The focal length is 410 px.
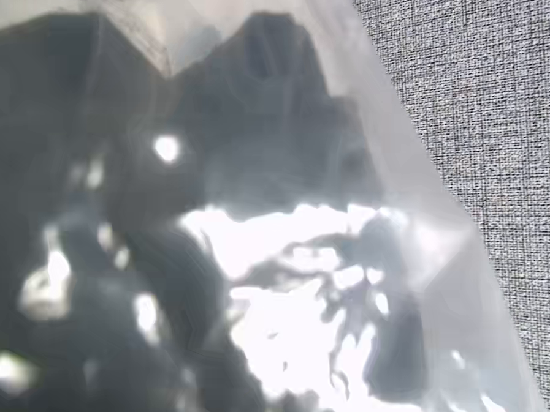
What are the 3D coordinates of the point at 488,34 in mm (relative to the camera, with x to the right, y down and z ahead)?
(283, -217, 566)

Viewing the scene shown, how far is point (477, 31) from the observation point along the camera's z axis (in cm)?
57.0

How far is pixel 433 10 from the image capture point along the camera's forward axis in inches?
23.02

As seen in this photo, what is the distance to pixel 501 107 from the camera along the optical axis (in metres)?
0.57

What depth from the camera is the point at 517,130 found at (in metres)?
0.57

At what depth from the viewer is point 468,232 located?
59.6 centimetres

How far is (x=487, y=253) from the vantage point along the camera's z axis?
599 mm

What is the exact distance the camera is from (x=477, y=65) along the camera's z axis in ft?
1.89

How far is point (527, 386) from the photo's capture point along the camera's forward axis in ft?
1.83

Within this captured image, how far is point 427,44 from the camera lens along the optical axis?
1.947ft
